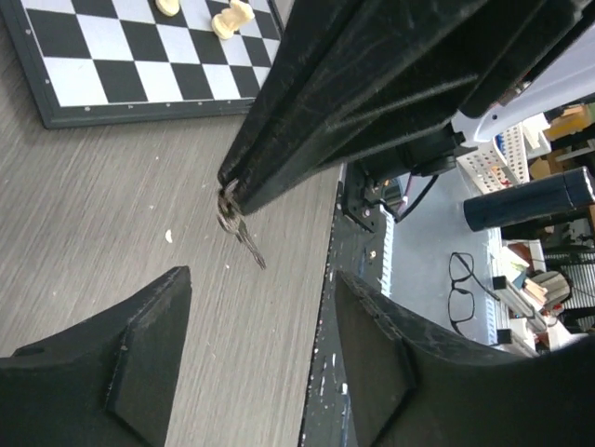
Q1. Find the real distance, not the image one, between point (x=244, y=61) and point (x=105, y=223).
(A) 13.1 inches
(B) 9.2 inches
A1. (B) 9.2 inches

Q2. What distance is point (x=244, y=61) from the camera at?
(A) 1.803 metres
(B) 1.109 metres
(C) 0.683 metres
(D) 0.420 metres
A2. (D) 0.420 metres

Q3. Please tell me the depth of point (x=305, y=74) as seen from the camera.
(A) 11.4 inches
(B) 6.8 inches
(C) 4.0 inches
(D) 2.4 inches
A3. (C) 4.0 inches

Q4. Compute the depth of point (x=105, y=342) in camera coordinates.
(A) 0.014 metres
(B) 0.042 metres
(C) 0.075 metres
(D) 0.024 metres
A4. (C) 0.075 metres

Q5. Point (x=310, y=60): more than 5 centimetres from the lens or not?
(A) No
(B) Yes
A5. (B) Yes

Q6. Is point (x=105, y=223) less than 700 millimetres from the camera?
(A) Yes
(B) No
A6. (A) Yes

